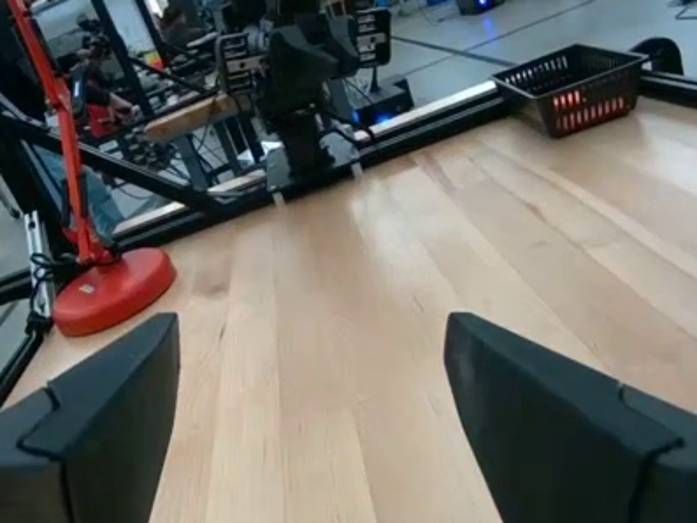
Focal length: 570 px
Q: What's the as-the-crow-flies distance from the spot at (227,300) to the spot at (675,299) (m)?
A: 0.356
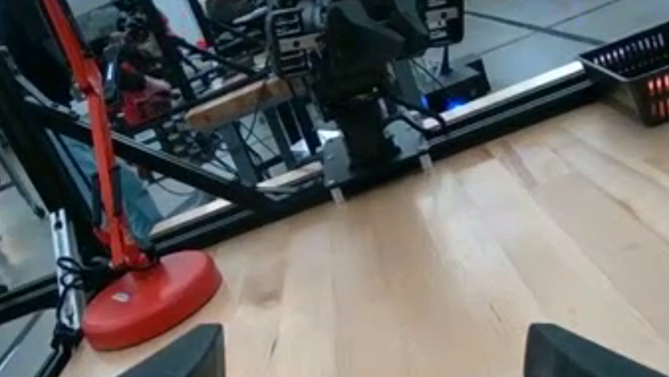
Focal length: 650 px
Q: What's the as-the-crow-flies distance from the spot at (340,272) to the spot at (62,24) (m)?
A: 0.413
